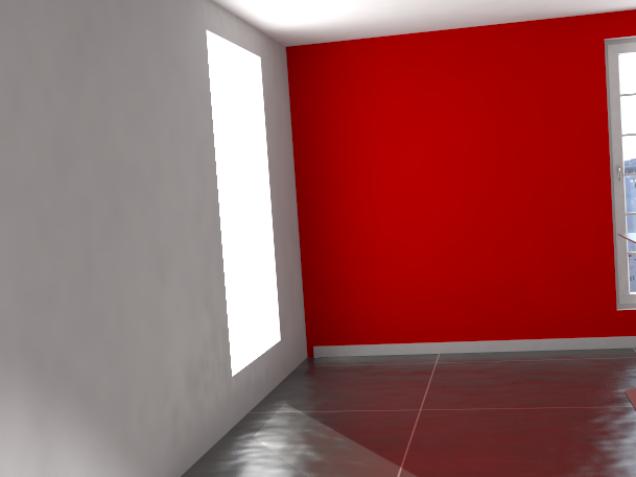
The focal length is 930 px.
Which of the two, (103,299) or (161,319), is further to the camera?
(161,319)

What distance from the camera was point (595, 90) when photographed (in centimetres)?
725

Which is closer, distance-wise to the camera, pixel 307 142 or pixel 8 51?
pixel 8 51

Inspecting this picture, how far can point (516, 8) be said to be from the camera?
6.75 m

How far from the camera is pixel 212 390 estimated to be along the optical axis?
525cm

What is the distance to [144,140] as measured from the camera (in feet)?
14.6

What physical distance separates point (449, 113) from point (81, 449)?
15.5 feet

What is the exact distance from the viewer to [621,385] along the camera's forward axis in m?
6.05

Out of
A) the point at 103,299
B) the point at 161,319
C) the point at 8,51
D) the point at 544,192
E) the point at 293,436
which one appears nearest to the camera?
the point at 8,51

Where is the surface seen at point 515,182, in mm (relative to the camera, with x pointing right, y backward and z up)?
(1561, -7402, 445)

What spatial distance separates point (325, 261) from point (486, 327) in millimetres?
1416

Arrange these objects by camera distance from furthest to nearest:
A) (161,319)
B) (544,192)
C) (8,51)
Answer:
(544,192), (161,319), (8,51)

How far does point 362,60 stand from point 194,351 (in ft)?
11.4

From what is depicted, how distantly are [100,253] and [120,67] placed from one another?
35.7 inches

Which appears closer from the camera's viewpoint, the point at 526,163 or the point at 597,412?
the point at 597,412

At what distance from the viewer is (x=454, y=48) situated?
743 centimetres

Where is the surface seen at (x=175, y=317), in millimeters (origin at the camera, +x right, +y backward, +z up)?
(-730, -4732, -408)

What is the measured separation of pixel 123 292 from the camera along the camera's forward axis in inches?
161

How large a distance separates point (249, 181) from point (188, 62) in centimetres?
181

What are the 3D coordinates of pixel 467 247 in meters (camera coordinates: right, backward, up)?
(1.20, -7.51, -0.08)

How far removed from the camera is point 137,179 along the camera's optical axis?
4331 millimetres

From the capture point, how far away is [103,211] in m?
3.94

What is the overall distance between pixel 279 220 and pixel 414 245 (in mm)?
1200
